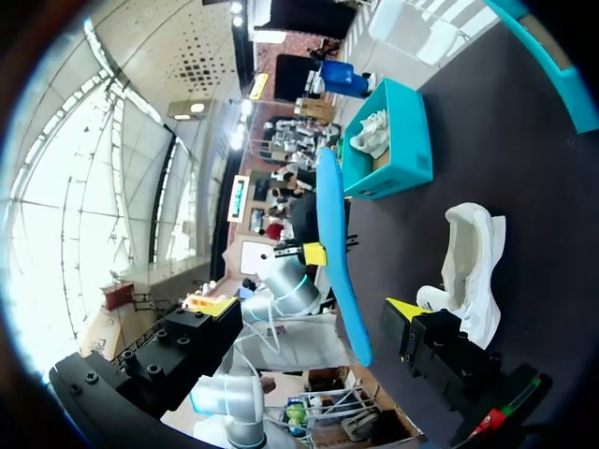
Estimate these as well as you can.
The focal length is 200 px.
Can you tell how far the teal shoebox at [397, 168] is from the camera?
0.411 m
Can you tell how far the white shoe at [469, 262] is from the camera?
0.267 m
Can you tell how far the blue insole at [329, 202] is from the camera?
0.195 m
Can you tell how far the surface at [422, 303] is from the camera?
0.234 m
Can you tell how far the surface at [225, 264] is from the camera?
7.244 m
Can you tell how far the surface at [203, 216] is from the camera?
6.557 m
